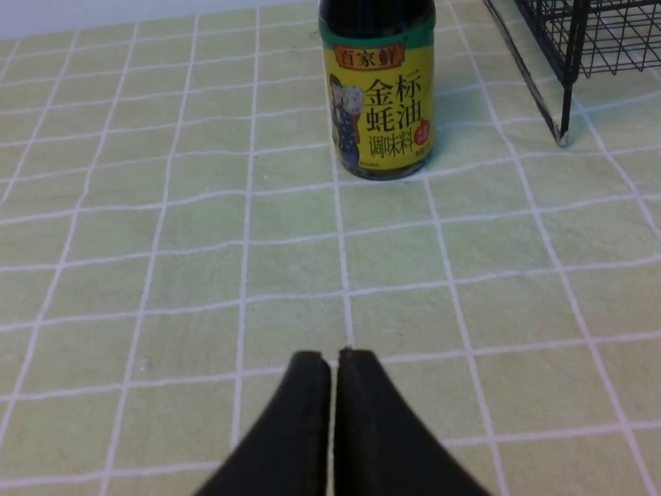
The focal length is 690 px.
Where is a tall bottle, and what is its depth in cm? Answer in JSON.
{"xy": [377, 10], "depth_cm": 30.8}
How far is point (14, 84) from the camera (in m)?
0.496
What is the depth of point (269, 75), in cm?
46.7
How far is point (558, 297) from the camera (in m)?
0.298
